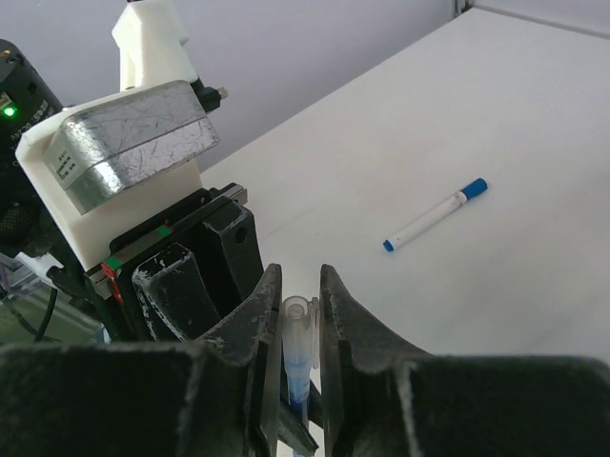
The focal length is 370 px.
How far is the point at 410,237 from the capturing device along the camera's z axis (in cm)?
43.3

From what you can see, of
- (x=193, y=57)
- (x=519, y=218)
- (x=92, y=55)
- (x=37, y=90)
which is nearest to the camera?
(x=37, y=90)

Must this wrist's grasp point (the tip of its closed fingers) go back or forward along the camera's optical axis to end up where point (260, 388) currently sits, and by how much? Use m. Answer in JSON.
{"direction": "back", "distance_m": 0.090}

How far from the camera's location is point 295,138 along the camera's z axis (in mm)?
631

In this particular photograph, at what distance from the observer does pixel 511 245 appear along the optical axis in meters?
0.392

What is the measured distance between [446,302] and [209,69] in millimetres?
523

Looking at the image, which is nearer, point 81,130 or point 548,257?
point 81,130

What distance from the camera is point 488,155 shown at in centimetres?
47.7

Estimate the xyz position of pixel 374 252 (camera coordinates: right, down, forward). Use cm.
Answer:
(7.8, 2.9, 44.2)

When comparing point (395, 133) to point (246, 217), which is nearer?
point (246, 217)

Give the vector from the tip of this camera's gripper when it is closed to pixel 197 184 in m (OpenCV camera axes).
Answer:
(-0.048, -0.037, 0.019)

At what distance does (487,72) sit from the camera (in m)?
0.583

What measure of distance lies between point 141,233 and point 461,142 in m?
0.468

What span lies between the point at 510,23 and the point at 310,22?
35.2 centimetres

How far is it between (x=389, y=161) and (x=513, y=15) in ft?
1.356

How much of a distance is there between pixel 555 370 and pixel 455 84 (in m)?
0.643

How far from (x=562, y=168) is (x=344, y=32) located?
1.512ft

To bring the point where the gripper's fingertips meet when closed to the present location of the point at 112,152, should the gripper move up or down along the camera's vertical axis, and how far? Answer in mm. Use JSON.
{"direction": "up", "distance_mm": 37}

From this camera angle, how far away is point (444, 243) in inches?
16.50

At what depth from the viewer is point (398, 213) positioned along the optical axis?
0.466m

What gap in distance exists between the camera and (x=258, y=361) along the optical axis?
0.063m

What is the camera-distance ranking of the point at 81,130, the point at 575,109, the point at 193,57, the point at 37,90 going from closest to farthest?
1. the point at 81,130
2. the point at 37,90
3. the point at 575,109
4. the point at 193,57

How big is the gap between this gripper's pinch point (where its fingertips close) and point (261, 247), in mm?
360

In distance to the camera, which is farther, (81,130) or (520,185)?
(520,185)

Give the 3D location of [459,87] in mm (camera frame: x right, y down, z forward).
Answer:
(239, -223, 583)

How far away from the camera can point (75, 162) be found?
102mm

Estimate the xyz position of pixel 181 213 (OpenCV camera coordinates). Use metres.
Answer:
(-0.055, -0.006, 0.162)
